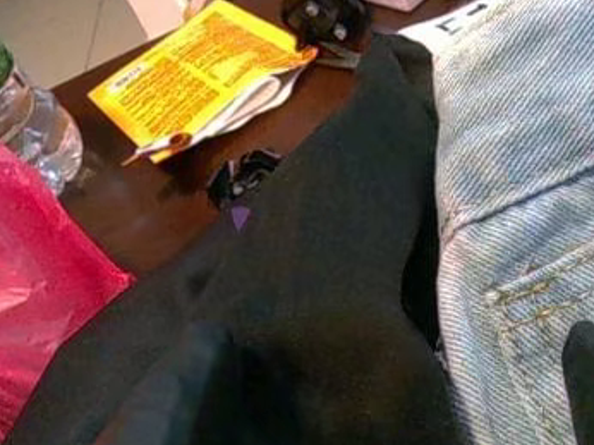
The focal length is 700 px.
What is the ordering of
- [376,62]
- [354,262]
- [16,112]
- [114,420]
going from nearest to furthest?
[114,420], [354,262], [376,62], [16,112]

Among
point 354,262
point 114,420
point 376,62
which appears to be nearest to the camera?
point 114,420

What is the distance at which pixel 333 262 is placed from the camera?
11.8 cm

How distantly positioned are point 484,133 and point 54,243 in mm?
224

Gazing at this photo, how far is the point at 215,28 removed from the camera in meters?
0.521

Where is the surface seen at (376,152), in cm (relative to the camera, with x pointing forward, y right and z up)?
(13.5, 1.6, 1.4)

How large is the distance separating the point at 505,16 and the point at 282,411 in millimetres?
101

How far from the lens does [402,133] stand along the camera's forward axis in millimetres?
140

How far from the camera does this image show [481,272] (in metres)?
0.125

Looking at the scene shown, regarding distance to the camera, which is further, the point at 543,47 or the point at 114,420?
the point at 543,47

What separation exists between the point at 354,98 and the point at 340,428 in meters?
0.074

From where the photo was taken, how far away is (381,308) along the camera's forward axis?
0.353ft

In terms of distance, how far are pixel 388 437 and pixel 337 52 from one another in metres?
0.365

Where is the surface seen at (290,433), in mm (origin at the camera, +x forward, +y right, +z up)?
(105, -1, -32)

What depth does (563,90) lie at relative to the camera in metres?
0.137

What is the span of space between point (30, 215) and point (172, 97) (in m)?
0.197

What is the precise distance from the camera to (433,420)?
3.90 inches

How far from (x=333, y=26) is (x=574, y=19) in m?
0.305

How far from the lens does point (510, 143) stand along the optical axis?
0.135m

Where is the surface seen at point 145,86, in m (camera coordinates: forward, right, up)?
(0.510, -0.107, 0.096)

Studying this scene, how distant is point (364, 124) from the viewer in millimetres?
141

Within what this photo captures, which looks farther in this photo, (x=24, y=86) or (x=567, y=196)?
(x=24, y=86)
